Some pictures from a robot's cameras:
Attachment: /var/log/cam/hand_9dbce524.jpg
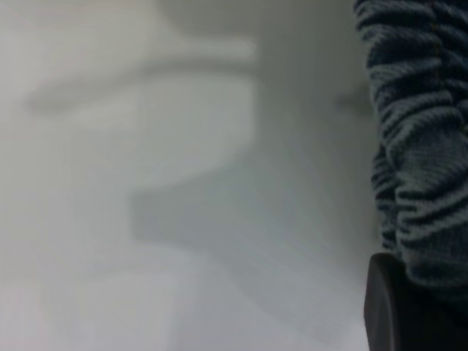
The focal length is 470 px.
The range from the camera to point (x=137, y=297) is 174 millimeters.
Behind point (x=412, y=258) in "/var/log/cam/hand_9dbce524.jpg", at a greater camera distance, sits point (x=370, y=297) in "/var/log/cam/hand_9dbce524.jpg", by 20 millimeters.
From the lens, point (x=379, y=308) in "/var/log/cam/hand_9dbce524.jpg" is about 112 millimeters away.
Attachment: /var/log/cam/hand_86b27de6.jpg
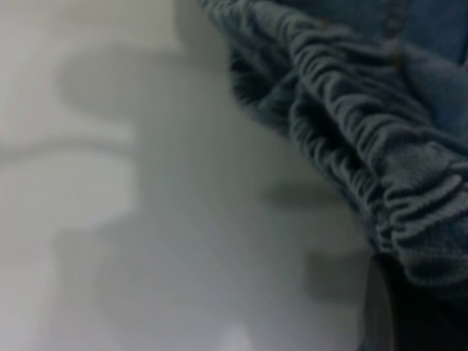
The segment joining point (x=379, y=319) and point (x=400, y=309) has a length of 15 millimeters.
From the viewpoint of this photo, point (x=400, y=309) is 99 millimeters away.
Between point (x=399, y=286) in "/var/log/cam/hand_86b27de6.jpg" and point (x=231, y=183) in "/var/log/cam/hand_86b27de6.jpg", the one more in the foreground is point (x=399, y=286) in "/var/log/cam/hand_86b27de6.jpg".
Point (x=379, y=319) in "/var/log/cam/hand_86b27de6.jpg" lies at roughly 112 millimeters from the camera.
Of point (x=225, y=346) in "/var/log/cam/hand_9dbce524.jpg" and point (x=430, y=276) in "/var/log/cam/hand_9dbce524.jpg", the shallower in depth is point (x=430, y=276) in "/var/log/cam/hand_9dbce524.jpg".
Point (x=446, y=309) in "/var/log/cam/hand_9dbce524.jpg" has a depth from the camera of 100 millimeters.
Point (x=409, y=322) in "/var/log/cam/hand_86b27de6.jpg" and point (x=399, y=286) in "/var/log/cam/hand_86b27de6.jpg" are 15 millimeters apart.
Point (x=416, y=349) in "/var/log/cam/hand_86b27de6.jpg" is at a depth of 84 millimeters.
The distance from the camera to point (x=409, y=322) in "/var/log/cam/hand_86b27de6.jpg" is 93 millimeters.
